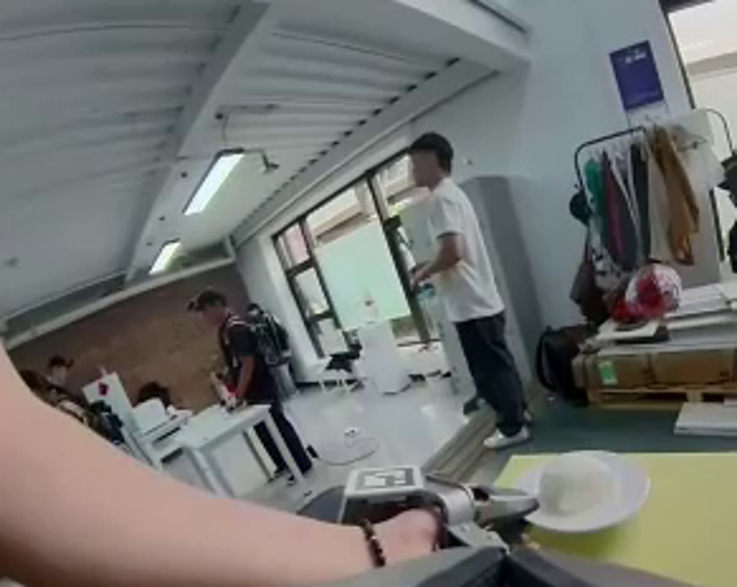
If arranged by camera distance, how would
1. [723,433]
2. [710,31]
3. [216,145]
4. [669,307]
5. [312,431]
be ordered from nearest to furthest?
[723,433]
[669,307]
[710,31]
[216,145]
[312,431]

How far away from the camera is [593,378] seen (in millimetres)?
1702

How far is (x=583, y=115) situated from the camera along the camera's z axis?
8.033ft

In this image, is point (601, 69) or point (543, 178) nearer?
point (601, 69)

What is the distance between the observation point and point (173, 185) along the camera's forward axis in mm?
3696

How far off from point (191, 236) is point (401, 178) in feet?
10.577

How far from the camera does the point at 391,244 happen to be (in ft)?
15.436

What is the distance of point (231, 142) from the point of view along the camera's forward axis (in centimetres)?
352.8

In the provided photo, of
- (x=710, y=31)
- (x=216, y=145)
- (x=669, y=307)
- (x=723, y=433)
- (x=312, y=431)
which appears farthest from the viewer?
(x=312, y=431)

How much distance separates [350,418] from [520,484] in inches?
148.85

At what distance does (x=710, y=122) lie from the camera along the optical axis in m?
1.656

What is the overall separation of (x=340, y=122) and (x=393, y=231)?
1364 mm

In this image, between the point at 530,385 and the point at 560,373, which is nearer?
the point at 560,373

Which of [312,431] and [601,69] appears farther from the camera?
[312,431]

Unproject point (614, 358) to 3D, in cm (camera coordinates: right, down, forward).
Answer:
(119.4, 29.3, 160.0)

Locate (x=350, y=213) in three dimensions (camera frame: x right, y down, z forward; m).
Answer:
(-0.239, -1.010, 5.105)

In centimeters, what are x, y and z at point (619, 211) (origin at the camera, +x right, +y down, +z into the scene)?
(145.3, -56.3, 198.2)

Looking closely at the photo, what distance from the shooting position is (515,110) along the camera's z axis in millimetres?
2865

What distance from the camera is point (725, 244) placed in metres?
2.010

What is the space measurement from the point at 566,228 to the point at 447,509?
117.94 inches

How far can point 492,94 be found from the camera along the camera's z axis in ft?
9.770

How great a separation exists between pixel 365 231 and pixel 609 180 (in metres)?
3.283

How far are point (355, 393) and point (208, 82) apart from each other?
376.6 cm
